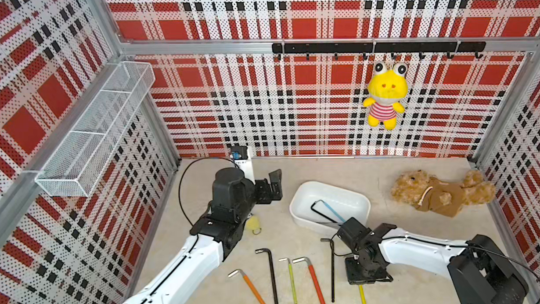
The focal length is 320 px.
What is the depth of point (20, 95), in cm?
62.6
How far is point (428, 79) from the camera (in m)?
1.029
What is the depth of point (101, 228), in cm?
86.5
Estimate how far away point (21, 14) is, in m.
0.631
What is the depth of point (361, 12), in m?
0.862
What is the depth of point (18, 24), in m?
0.620
